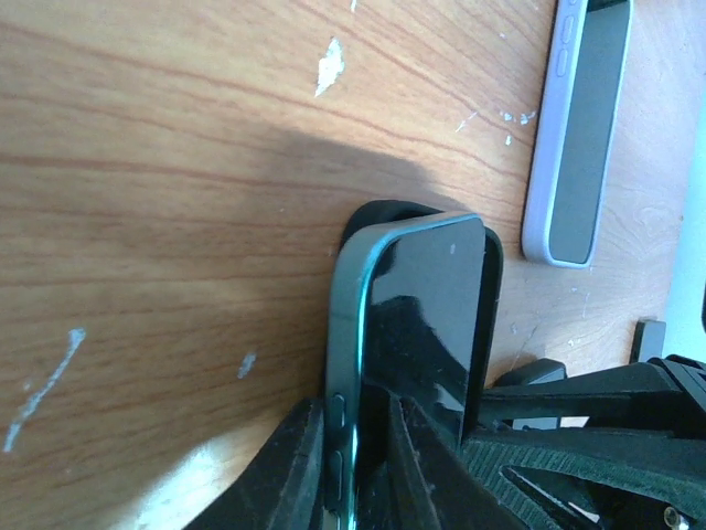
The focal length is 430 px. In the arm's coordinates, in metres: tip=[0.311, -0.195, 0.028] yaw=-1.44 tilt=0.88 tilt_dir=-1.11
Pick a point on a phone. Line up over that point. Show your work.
Phone: at (591, 28)
Spot straight below the gripper: (355, 424)
Error right in the image ≈ 0.164 m
Error up in the image ≈ 0.122 m
Image right, in the arm's axes = (cos(yaw), sin(yaw)) = (cos(-1.44), sin(-1.44)) = (0.130, -0.991)
Image up, in the arm's axes = (-sin(yaw), cos(yaw)) = (0.991, 0.130)
Move = error right · image right + error up · image up = 0.164 · (0.130, -0.991) + 0.122 · (0.991, 0.130) = (0.142, -0.147) m
New position = tip + move = (0.311, -0.195) + (0.142, -0.147) = (0.453, -0.342) m
Length of the move = √(0.142² + (-0.147)²) = 0.204 m
Lined up already (within 0.02 m)? 0.204 ≥ 0.02, so no
